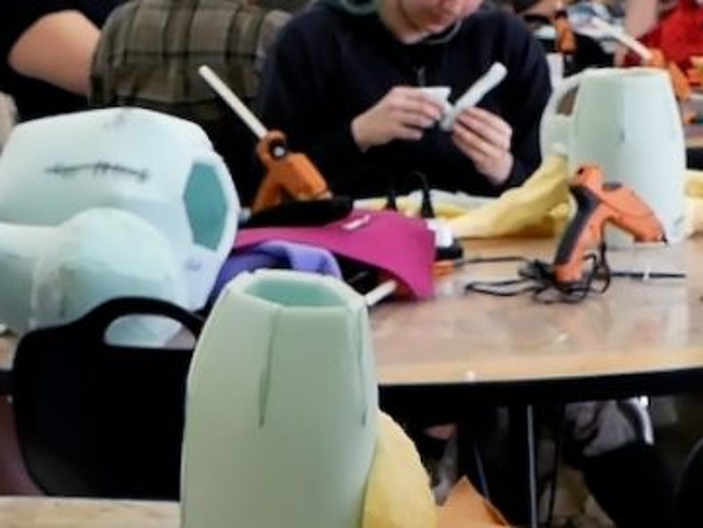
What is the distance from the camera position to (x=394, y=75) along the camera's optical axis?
5830mm

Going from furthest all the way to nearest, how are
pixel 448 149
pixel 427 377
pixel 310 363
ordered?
pixel 448 149, pixel 427 377, pixel 310 363

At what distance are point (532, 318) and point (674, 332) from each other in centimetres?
23

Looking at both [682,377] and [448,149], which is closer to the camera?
[682,377]

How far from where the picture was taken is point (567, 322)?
399 cm

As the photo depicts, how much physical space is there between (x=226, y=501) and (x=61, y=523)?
425 mm

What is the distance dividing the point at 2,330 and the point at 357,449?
1.60 metres

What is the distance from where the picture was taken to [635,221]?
14.7 feet

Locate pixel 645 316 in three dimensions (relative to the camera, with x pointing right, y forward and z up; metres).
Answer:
(0.34, 4.00, -0.06)

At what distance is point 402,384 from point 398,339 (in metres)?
0.35

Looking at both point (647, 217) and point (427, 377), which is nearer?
point (427, 377)

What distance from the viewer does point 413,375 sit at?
357 cm

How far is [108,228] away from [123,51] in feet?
8.53

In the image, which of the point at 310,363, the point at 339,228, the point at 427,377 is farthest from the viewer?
the point at 339,228

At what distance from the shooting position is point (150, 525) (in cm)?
287

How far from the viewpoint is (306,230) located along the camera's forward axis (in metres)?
4.35

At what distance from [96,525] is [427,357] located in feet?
2.95

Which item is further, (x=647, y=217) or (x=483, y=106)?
(x=483, y=106)

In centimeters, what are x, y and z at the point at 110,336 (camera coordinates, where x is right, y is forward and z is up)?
(-26, 376, -8)

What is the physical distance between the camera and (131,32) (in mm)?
6208

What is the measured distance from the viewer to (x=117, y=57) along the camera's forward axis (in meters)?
6.24

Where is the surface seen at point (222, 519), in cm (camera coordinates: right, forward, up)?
(-9, 250, -18)

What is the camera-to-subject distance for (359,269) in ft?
13.8
